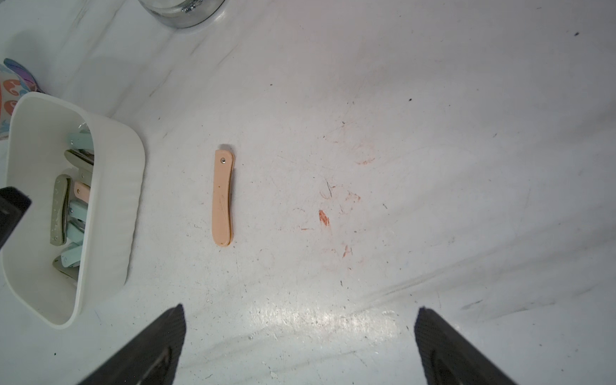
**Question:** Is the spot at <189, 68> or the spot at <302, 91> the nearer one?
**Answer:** The spot at <302, 91>

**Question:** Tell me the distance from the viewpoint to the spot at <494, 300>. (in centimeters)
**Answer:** 19.7 centimeters

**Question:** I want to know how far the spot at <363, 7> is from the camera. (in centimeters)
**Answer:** 21.0 centimeters

